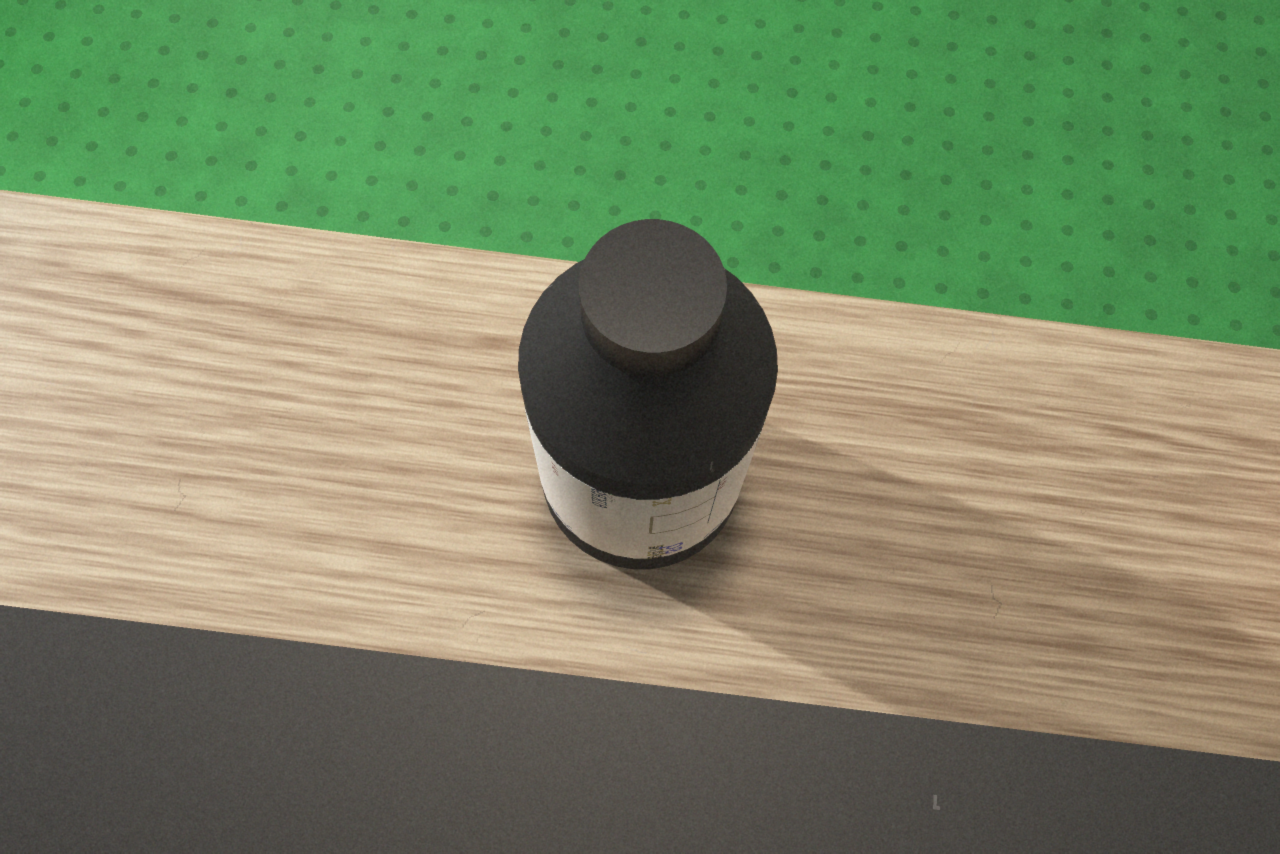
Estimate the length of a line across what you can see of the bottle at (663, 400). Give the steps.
True size ≈ 5.9 cm
Edge pixels: (519, 349), (759, 435)
Size in pixels = sqrt((759 - 519)^2 + (435 - 349)^2) = 255 px
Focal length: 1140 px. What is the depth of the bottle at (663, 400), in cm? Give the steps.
Distance from the camera = focal length * true size / size in pixels = 1140 * 5.9 / 255 = 26.4 cm
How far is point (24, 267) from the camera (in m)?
0.37
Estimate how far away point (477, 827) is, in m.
0.12
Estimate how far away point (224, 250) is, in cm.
37.5
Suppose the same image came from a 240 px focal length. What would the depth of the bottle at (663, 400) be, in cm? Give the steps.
Distance from the camera = focal length * true size / size in pixels = 240 * 5.9 / 255 = 5.6 cm
